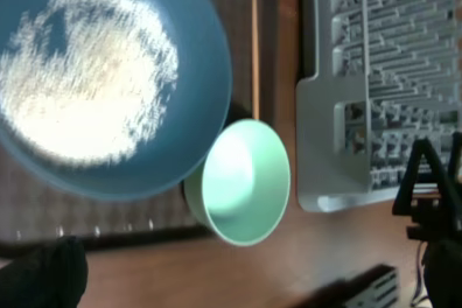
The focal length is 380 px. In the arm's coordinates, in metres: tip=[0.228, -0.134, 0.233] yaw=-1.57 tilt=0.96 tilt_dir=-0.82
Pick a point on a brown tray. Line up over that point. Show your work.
Brown tray: at (9, 212)
Going straight down, the gripper lands at: (4, 203)
Error right in the picture ≈ 0.004 m
Error up in the picture ≈ -0.007 m
Picture right, in the arm's axes = (cos(yaw), sin(yaw)) = (cos(-1.57), sin(-1.57)) = (0.001, -1.000)
Picture up, in the arm's axes = (-sin(yaw), cos(yaw)) = (1.000, 0.001)
Move = error right × picture right + error up × picture up = 0.004 × (0.001, -1.000) + (-0.007) × (1.000, 0.001) = (-0.007, -0.004) m
Target = tip + move = (0.228, -0.134) + (-0.007, -0.004) = (0.221, -0.138) m
Length of the move = √((-0.007)² + (-0.004)²) = 0.008 m
Lined up before moving (within 0.02 m)? 0.008 < 0.02, so yes
